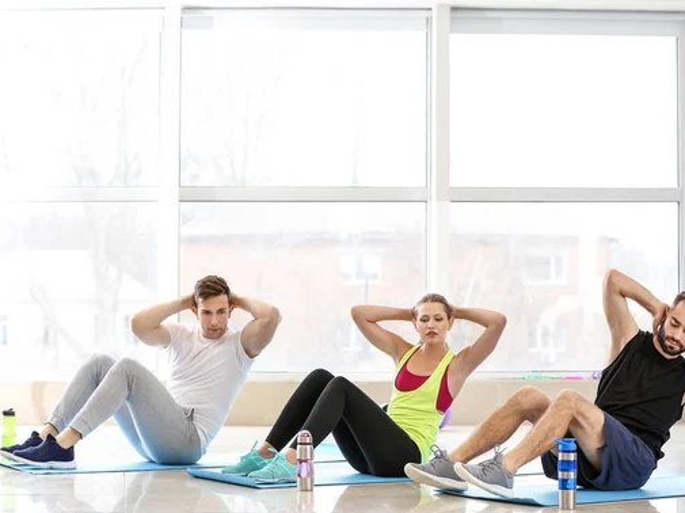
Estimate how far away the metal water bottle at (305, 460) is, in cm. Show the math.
Edge pixels: (304, 430), (306, 491)
Actual span ≈ 23.0 cm
Span in the image = √((306 - 304)² + (491 - 430)²) = 61 px
Focal length ≈ 1170 px
Distance from the camera = focal length × actual span / span in the image = 1170 × 23.0 / 61 = 441.1 cm
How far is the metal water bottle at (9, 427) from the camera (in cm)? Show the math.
Edge pixels: (9, 408), (8, 446)
Actual span ≈ 18.0 cm
Span in the image = √((9 - 8)² + (446 - 408)²) = 38 px
Distance from the camera = focal length × actual span / span in the image = 1170 × 18.0 / 38 = 554.2 cm
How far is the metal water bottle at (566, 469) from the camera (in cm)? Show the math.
Edge pixels: (566, 437), (568, 510)
Actual span ≈ 25.1 cm
Span in the image = √((568 - 566)² + (510 - 437)²) = 73 px
Distance from the camera = focal length × actual span / span in the image = 1170 × 25.1 / 73 = 402.3 cm
